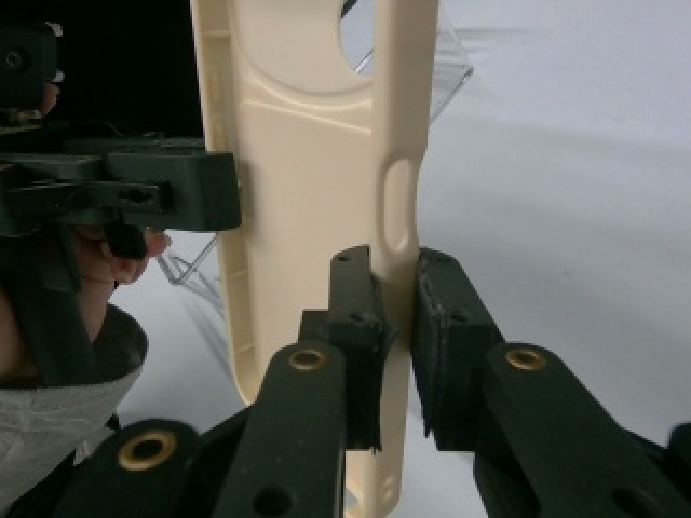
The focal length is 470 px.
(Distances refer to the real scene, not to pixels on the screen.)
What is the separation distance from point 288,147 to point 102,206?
0.071 metres

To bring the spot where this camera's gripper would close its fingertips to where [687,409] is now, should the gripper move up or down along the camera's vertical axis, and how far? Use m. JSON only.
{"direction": "down", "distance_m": 0.048}

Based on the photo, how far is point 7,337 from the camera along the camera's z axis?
0.634 ft

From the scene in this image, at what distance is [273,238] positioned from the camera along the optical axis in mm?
149

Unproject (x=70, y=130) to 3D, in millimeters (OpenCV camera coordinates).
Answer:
(-109, -51, 187)

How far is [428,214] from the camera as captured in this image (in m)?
0.295

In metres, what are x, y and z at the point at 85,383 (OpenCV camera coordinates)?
(-0.123, 0.059, 0.223)

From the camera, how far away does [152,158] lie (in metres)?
0.137

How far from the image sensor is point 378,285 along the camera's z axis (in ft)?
0.283

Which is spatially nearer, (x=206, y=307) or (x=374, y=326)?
(x=374, y=326)

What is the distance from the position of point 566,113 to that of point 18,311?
29.5cm

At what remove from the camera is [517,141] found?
28.3 cm

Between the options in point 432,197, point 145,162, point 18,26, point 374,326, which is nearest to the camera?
point 374,326

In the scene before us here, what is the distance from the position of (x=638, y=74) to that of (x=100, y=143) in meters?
0.272

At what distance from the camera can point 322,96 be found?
0.095 meters

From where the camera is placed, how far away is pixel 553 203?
0.803 feet

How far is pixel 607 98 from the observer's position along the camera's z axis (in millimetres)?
259

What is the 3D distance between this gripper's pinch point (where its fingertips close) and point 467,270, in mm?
154

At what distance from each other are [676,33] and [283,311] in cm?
26.8

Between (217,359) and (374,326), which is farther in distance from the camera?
(217,359)

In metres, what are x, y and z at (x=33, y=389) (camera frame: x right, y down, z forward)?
(-0.138, 0.058, 0.209)

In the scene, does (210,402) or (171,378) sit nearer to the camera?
(210,402)

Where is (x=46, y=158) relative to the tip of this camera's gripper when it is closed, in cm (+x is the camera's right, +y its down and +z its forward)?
(-10.4, -3.8, 3.5)

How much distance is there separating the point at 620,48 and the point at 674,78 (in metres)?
0.045

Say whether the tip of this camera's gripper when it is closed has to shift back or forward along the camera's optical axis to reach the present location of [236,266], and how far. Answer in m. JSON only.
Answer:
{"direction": "forward", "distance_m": 0.052}

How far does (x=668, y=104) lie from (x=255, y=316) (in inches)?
9.03

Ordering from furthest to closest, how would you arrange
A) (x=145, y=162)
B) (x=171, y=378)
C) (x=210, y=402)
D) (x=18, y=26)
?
(x=171, y=378) → (x=210, y=402) → (x=18, y=26) → (x=145, y=162)
